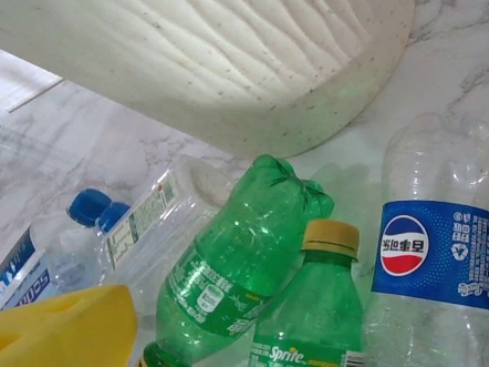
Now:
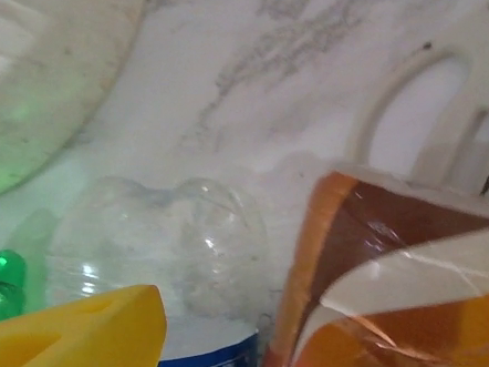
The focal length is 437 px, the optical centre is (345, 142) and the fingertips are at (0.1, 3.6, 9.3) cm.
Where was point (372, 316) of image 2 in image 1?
out of view
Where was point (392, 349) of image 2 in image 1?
out of view
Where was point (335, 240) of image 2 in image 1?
out of view
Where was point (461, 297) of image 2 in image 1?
out of view
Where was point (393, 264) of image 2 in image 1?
out of view
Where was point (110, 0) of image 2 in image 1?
[395, 32]
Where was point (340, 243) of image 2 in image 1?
out of view
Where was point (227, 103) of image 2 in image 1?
[469, 98]
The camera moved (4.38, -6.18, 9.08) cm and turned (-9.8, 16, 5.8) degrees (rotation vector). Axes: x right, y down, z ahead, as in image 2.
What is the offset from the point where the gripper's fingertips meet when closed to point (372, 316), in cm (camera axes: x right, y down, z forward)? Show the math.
Same point in image 1: out of view, so can't triangulate
Estimated depth ≈ 8.3 cm
Right of the camera = (x − centre x) × depth ÷ focal length = (372 − 345) × 8.3 ÷ 437 = 0.5 cm
Down from the camera = (y − centre y) × depth ÷ focal length = (316 − 142) × 8.3 ÷ 437 = 3.3 cm
From the fingertips = (right, down, depth) − fingertips = (0.5, 3.3, 8.3) − (0.1, 3.6, 9.3) = (0.4, -0.3, -1.0) cm
Between the fingers? yes
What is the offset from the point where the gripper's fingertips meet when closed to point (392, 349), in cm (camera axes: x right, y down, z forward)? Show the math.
Same point in image 1: out of view, so can't triangulate
Estimated depth ≈ 8.2 cm
Right of the camera = (x − centre x) × depth ÷ focal length = (392 − 345) × 8.2 ÷ 437 = 0.9 cm
Down from the camera = (y − centre y) × depth ÷ focal length = (349 − 142) × 8.2 ÷ 437 = 3.9 cm
From the fingertips = (right, down, depth) − fingertips = (0.9, 3.9, 8.2) − (0.1, 3.6, 9.3) = (0.8, 0.3, -1.1) cm
Between the fingers? yes
